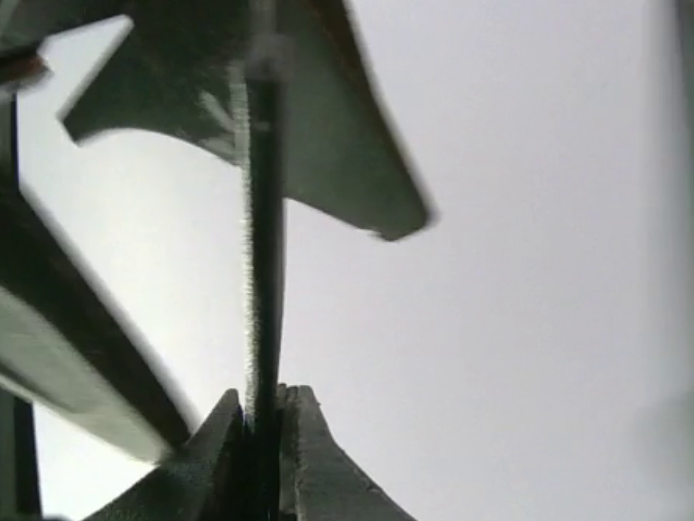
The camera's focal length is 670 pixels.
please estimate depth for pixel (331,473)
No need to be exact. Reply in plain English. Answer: Pixel (331,473) sits 93 mm from the camera.
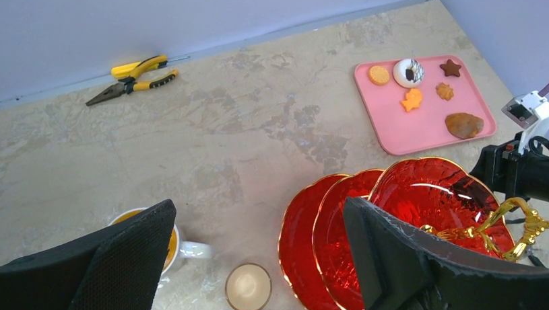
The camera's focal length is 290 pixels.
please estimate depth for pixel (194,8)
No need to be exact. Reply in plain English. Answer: Pixel (194,8) sits 511 mm from the camera.
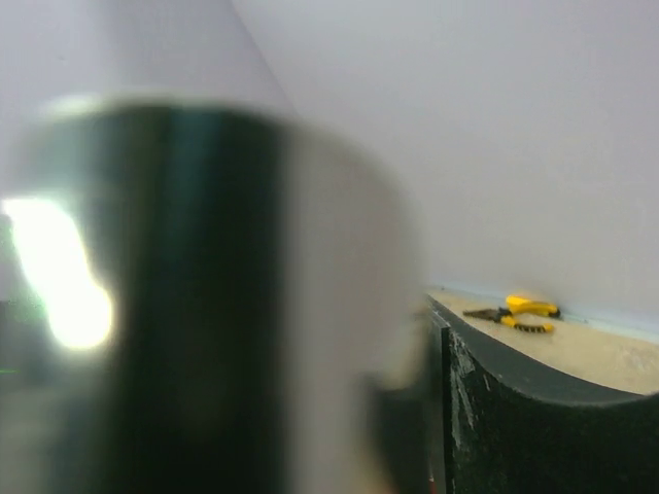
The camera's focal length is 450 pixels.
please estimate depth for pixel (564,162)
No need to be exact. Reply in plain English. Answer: Pixel (564,162) sits 561 mm from the camera.
